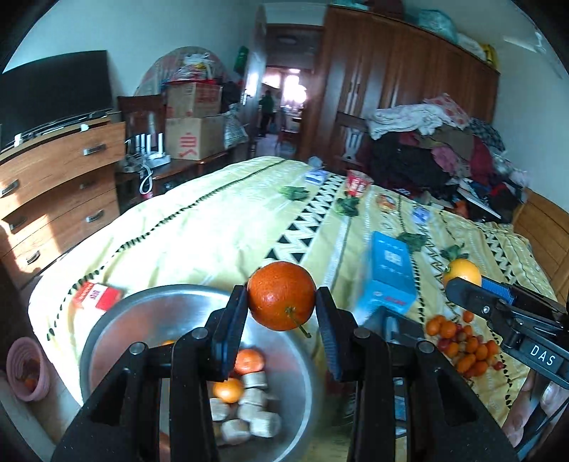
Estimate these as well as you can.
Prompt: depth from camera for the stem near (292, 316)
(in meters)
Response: around 0.109 meters

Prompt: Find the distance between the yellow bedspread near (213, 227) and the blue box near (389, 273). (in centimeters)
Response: around 44.5 centimeters

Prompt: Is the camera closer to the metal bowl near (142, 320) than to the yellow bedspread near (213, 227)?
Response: yes

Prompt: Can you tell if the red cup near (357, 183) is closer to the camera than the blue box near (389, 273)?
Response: no

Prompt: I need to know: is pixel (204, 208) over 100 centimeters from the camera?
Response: no

